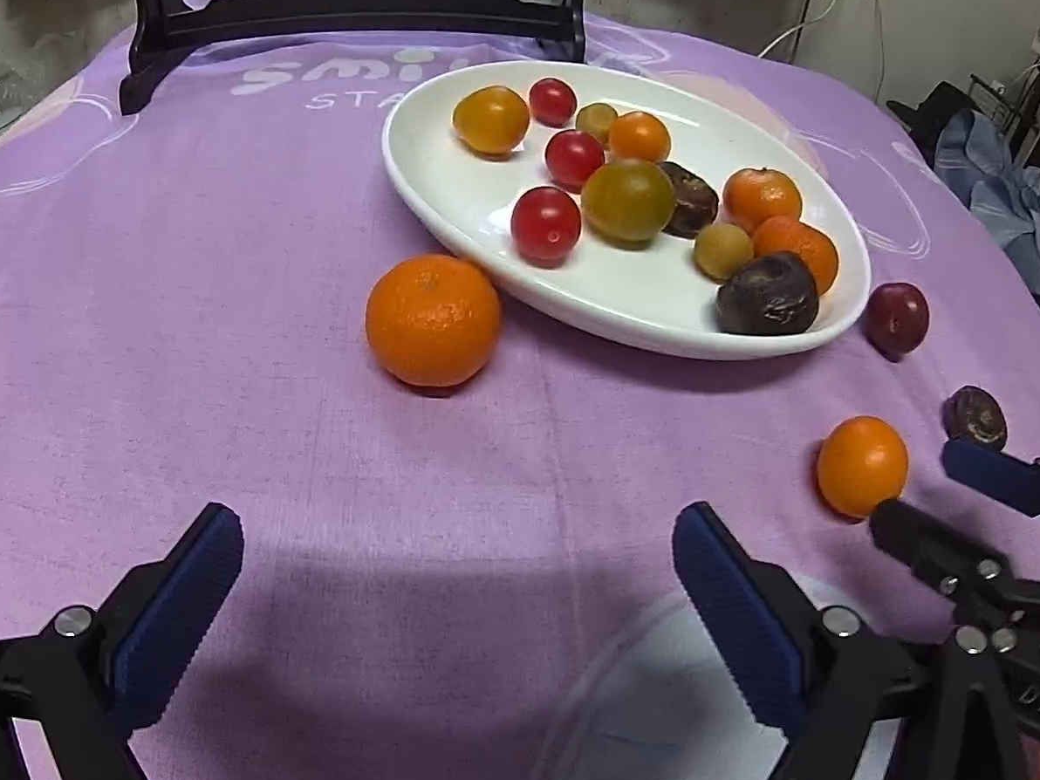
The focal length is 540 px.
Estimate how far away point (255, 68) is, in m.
0.358
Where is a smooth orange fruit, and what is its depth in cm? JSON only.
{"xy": [860, 467], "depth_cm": 14.5}
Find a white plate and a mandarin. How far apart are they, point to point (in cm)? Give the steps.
White plate: pixel (639, 328), depth ≈ 16.2 cm
Mandarin: pixel (433, 320), depth ≈ 16.6 cm
Difference in the image plane ≈ 6.5 cm
Depth difference = 16.6 − 16.2 = 0.4 cm
Distance = √(difference in the image plane² + depth difference²) = √(6.5² + 0.4²) = 6.5 cm
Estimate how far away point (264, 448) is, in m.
0.165
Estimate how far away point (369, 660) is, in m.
0.128
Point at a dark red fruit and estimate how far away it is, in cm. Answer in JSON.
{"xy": [895, 318], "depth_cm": 20.2}
